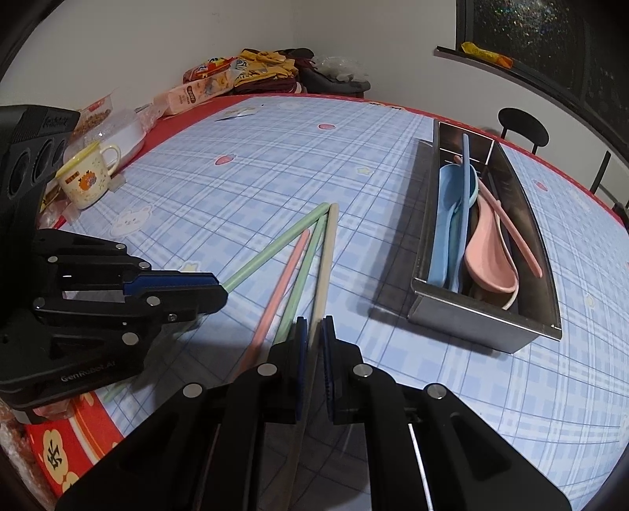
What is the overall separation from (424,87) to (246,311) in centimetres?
124.6

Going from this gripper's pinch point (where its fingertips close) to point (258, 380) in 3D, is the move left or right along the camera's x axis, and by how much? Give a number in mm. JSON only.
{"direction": "left", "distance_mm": 20}

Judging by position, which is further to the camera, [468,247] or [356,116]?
[356,116]

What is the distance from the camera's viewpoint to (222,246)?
179mm

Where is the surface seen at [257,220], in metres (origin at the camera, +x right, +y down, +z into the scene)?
(-0.046, -0.034, 0.195)

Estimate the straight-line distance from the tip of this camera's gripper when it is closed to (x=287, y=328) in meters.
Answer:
0.02

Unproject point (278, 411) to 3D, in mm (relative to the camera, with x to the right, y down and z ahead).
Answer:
(-11, 49, 67)

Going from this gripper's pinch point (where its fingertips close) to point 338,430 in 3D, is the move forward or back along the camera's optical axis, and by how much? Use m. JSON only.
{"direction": "back", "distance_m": 0.032}

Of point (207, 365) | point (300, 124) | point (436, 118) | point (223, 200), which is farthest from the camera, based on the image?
point (436, 118)

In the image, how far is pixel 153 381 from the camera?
11.2 centimetres

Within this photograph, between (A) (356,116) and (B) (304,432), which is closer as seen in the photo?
(B) (304,432)

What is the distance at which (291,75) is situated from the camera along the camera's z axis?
0.74 meters

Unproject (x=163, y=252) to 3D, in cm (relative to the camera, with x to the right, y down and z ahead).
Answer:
(-12.9, -0.8, 18.0)

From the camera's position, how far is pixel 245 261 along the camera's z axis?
16.8cm

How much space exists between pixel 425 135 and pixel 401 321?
0.31 meters

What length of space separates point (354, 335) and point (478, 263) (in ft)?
0.29

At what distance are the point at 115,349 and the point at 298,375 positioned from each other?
71mm

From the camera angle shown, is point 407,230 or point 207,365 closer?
point 207,365

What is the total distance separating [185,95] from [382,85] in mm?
913

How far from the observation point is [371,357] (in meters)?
0.12

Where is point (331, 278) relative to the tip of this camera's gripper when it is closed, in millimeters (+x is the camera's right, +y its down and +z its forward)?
(11, -25, 26)

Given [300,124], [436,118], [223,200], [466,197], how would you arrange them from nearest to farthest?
[466,197] < [223,200] < [300,124] < [436,118]

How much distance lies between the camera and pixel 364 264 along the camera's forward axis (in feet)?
0.53

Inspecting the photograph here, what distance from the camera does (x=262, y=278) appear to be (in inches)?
6.21

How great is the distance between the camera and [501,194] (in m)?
0.19

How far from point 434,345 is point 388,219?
0.11 m

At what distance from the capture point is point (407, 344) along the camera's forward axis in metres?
0.12
